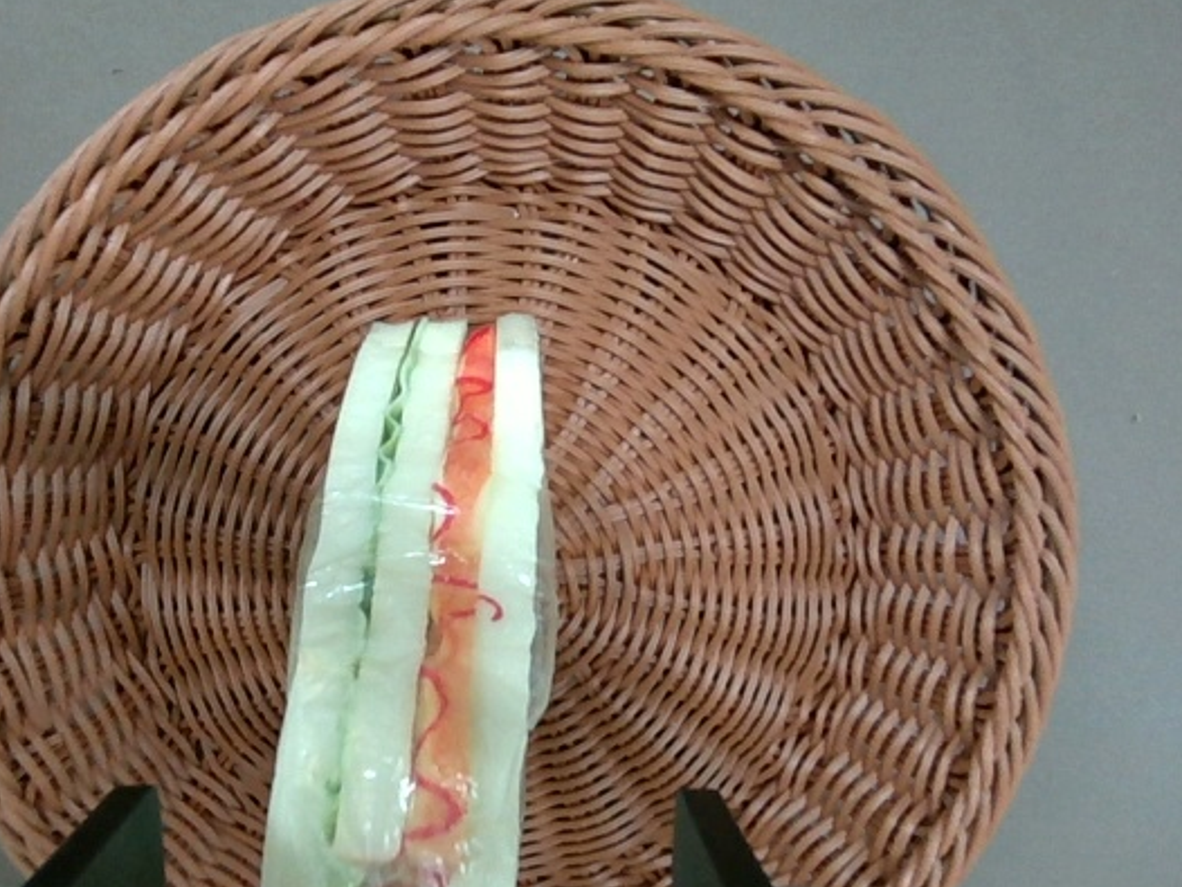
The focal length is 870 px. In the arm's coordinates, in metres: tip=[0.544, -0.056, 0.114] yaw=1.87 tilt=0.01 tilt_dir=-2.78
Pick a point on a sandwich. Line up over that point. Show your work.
Sandwich: at (428, 623)
Spot straight below the gripper: (424, 802)
Offset right in the picture ≈ 0.000 m
Offset up in the picture ≈ 0.029 m
Picture right, in the arm's axes = (cos(yaw), sin(yaw)) = (cos(1.87), sin(1.87)) = (-0.295, 0.956)
Picture up, in the arm's axes = (-sin(yaw), cos(yaw)) = (-0.956, -0.295)
Move = offset right · picture right + offset up · picture up = 0.000 · (-0.295, 0.956) + 0.029 · (-0.956, -0.295) = (-0.028, -0.009) m
Target = tip + move = (0.544, -0.056) + (-0.028, -0.009) = (0.516, -0.065) m
Distance to move = √((-0.028)² + (-0.009)²) = 0.029 m
Lined up before the move (within 0.02 m)? 0.029 ≥ 0.02, so no
